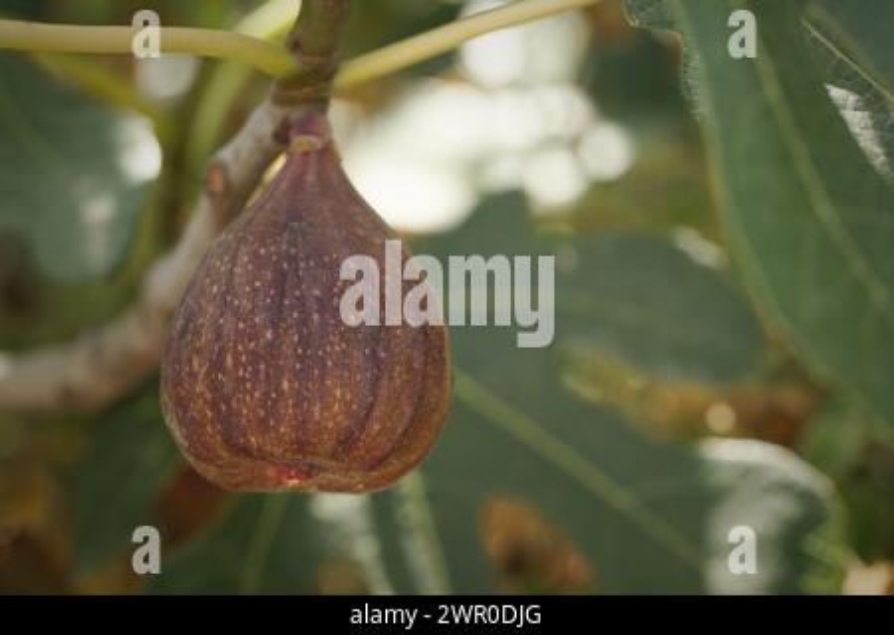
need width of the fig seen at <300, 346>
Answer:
45mm
